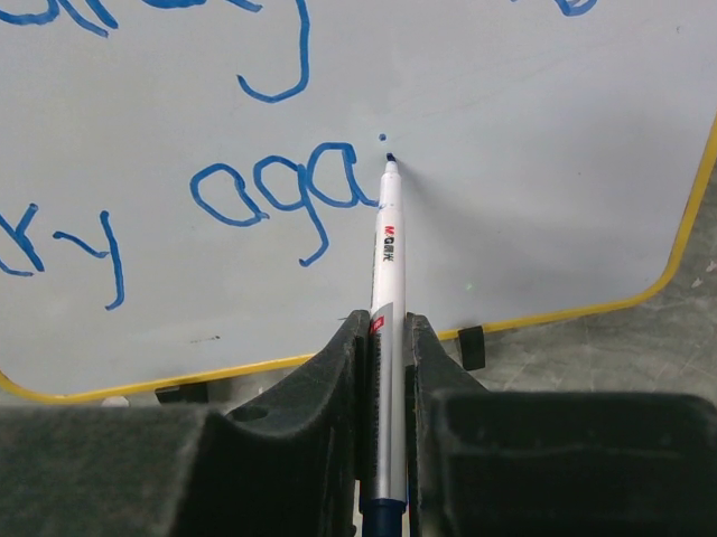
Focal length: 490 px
- the slim white marker seen at (388, 252) z-depth: 15.0 cm
- pixel (303, 201) z-depth: 20.0 cm
- far object pixel (606, 71) vs pixel (706, 332): pixel (706, 332)
